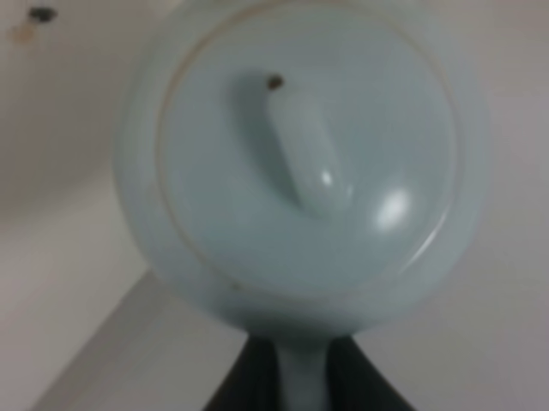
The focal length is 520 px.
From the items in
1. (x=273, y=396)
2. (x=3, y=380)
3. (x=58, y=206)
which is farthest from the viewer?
(x=3, y=380)

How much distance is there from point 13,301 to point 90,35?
0.520 feet

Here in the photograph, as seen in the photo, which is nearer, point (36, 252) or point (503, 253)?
point (36, 252)

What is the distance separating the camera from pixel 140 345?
0.40 meters

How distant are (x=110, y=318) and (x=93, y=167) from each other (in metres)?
0.16

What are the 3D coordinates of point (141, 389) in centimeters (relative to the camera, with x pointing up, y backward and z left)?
(-13.7, -39.6, 10.2)

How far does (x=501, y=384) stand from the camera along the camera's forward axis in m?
0.37

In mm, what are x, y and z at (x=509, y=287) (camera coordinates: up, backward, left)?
(-56, -369, -163)

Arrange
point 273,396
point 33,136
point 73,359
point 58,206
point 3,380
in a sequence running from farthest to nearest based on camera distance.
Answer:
point 73,359 > point 3,380 > point 58,206 > point 33,136 > point 273,396

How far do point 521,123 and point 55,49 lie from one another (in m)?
0.31

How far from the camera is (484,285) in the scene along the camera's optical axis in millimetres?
372

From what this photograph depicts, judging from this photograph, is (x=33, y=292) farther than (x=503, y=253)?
No

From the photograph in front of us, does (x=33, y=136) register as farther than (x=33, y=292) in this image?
No

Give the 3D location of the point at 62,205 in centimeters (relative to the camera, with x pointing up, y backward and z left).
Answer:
(0.0, -25.9, 10.5)

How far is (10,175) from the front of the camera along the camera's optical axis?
221 mm

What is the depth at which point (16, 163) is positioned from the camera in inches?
8.62

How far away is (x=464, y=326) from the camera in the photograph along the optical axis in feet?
1.24

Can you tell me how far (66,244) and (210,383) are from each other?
6.26 inches

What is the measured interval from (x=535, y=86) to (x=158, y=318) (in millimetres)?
318

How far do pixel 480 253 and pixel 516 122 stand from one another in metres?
0.10

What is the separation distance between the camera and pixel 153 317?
39.4cm

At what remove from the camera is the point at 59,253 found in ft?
0.94

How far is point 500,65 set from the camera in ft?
1.21
